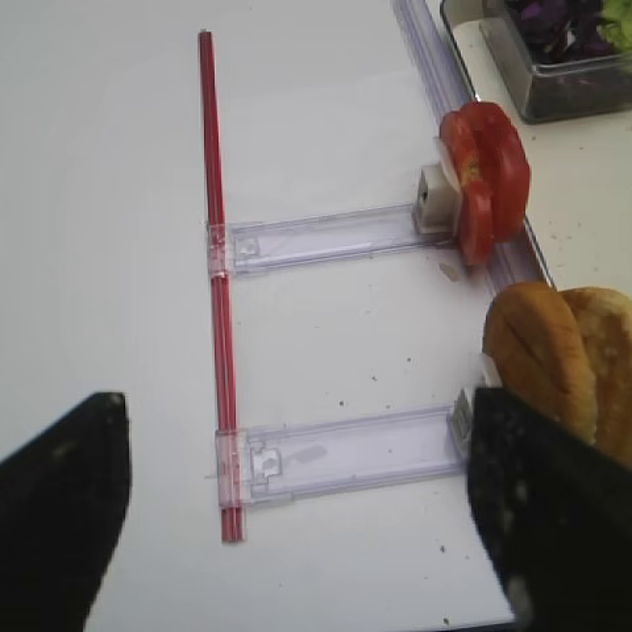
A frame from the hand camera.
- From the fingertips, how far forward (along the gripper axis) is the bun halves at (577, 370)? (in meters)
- 0.119 meters.
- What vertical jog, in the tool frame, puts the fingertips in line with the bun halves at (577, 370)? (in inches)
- 2.1 inches down.
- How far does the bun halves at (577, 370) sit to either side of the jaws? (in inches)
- 4.3 inches right.
